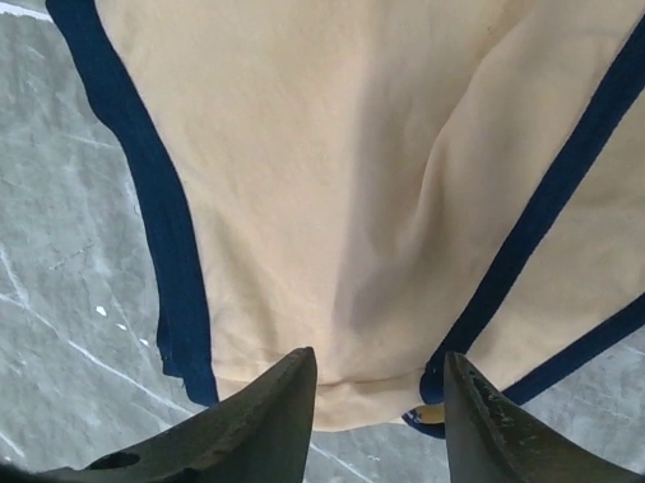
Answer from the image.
Check whether the fabric at <453, 170> sits less than 4 centimetres away from the jaw tips. Reply YES or NO. Answer: NO
